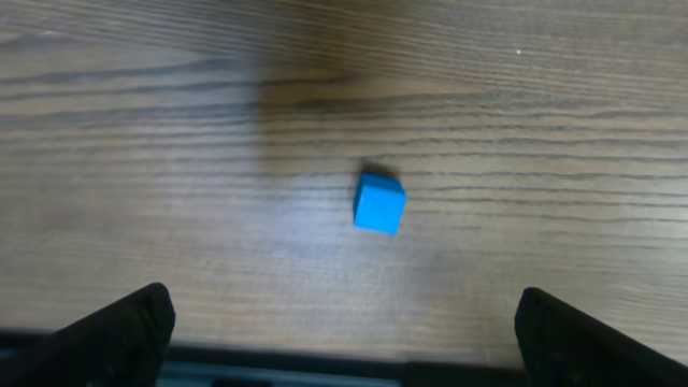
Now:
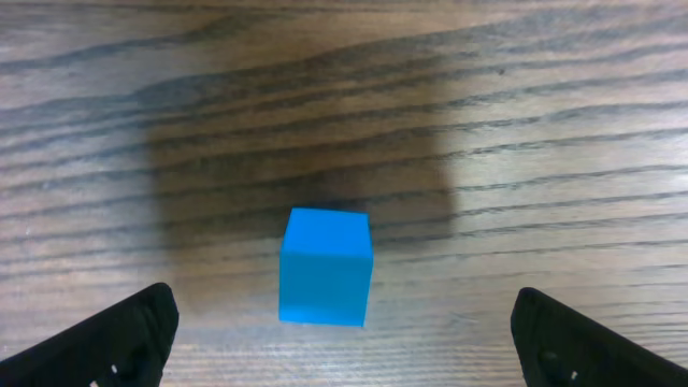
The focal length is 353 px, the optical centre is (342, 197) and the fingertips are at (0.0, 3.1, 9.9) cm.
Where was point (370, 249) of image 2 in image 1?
[403, 197]
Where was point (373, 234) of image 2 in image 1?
[402, 194]
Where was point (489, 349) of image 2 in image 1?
[459, 276]
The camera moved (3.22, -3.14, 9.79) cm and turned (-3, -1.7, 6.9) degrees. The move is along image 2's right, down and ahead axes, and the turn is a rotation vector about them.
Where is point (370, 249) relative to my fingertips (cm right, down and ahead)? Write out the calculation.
Same point in image 1: (403, 197)
Lens distortion: small
Corrected for the turn = (403, 197) rotated by (3, 1.7, -6.9) degrees = (412, 170)
Disparity in y = 170 - 249 = -79 px
Pixels from centre = 170 - 197 = -27 px
Depth = (focal length * move down - pixels from centre * move ahead) / disparity = (353 * (-3.14) - (-27) * 9.79) / (-79) = (-1108.42 - (-264.33)) / (-79) = -844.09 / (-79) = 10.7 cm
Right of the camera = (x - centre x) * depth / focal length = (370 - 342) * 10.7 / 353 = 0.8 cm
Down from the camera = (y - centre y) * depth / focal length = (249 - 197) * 10.7 / 353 = 1.6 cm
Offset = (right, down, depth) - fingertips = (0.8, 1.6, 10.7) - (0.0, 3.1, 9.9) = (0.8, -1.5, 0.8) cm
Between the fingers? maybe
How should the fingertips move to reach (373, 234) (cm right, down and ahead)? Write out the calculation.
Same point in image 1: (402, 194)
Lens distortion: small
Corrected for the turn = (402, 194) rotated by (3, 1.7, -6.9) degrees = (411, 168)
Disparity in y = 168 - 234 = -66 px
Pixels from centre = 168 - 197 = -29 px
Depth = (focal length * move down - pixels from centre * move ahead) / disparity = (353 * (-3.14) - (-29) * 9.79) / (-66) = (-1108.42 - (-283.91)) / (-66) = -824.51 / (-66) = 12.5 cm
Right of the camera = (x - centre x) * depth / focal length = (373 - 342) * 12.5 / 353 = 1.1 cm
Down from the camera = (y - centre y) * depth / focal length = (234 - 197) * 12.5 / 353 = 1.3 cm
Offset = (right, down, depth) - fingertips = (1.1, 1.3, 12.5) - (0.0, 3.1, 9.9) = (1.1, -1.8, 2.6) cm
Between the fingers? no
